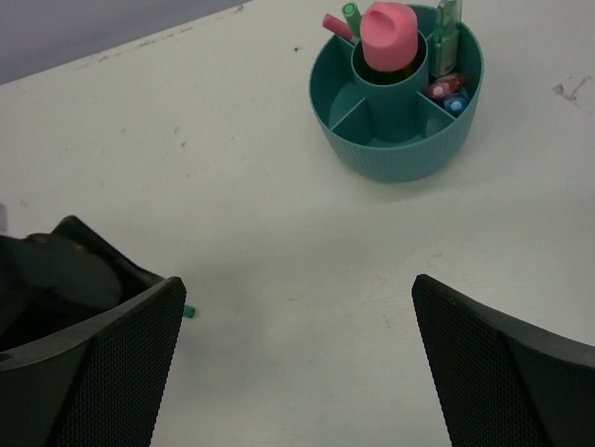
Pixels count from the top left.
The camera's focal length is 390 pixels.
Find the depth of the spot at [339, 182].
0.425 meters
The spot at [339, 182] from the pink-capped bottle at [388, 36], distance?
0.172 meters
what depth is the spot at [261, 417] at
0.373 meters
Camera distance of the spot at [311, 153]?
0.446 meters
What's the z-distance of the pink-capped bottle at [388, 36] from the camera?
0.280 meters
